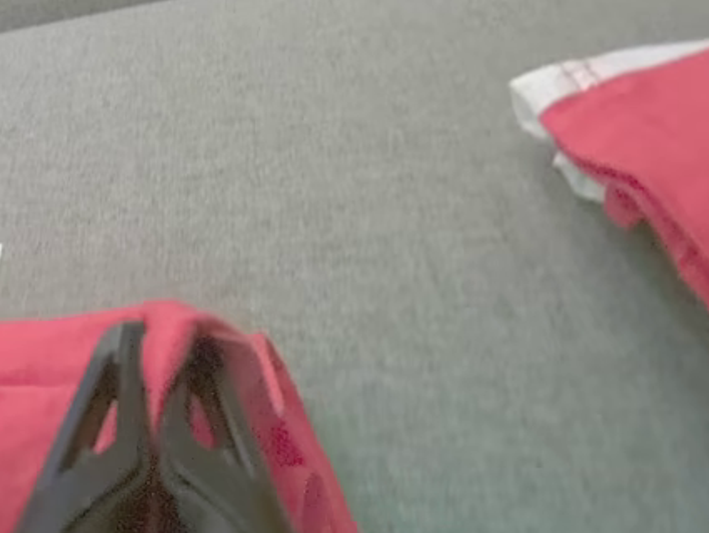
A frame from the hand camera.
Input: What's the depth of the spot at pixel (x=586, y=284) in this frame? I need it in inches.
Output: Approximately 8 inches.
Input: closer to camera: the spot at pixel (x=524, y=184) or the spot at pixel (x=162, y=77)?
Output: The spot at pixel (x=524, y=184).
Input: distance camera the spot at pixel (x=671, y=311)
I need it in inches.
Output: Approximately 8 inches.
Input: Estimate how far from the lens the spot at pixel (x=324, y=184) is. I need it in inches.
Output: Approximately 9 inches.
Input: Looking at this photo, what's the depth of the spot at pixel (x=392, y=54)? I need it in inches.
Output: Approximately 11 inches.
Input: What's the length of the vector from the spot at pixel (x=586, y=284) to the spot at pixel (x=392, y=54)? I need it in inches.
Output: Approximately 4 inches.
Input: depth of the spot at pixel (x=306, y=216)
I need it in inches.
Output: Approximately 9 inches.
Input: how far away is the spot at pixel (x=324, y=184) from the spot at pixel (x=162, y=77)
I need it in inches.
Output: Approximately 3 inches.
